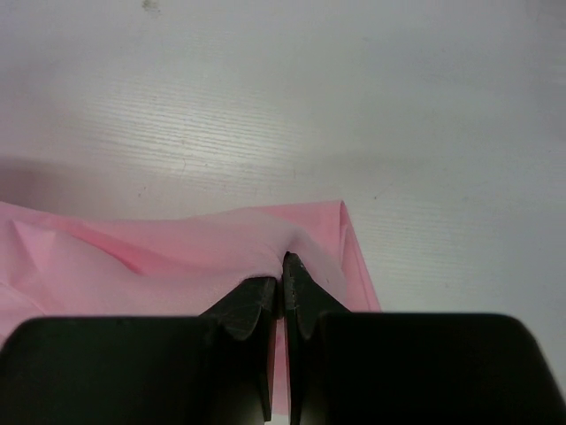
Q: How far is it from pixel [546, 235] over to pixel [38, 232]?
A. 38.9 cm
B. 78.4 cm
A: A. 38.9 cm
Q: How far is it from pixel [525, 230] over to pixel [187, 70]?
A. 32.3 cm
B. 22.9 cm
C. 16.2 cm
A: A. 32.3 cm
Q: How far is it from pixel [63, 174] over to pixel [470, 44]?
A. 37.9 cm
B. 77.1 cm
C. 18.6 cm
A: A. 37.9 cm
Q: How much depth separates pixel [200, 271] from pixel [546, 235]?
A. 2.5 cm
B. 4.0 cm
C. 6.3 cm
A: B. 4.0 cm
